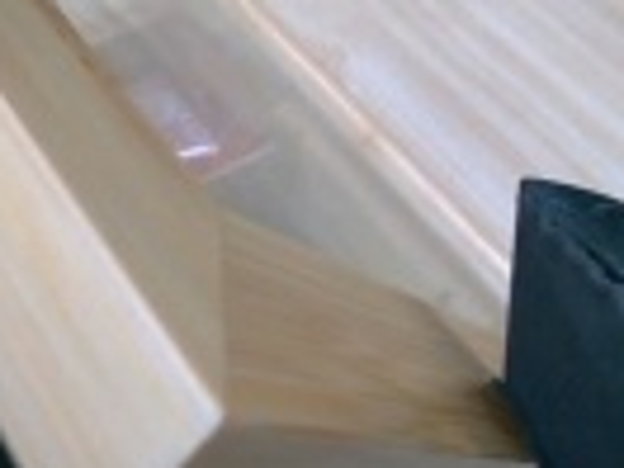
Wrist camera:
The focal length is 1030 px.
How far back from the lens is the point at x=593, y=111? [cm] 43.3cm
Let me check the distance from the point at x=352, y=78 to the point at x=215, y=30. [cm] 10.7cm
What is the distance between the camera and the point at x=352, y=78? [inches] 17.1in
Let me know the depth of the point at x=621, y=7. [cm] 47.5cm
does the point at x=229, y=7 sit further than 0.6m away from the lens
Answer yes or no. no
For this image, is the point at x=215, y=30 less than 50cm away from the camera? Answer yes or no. yes
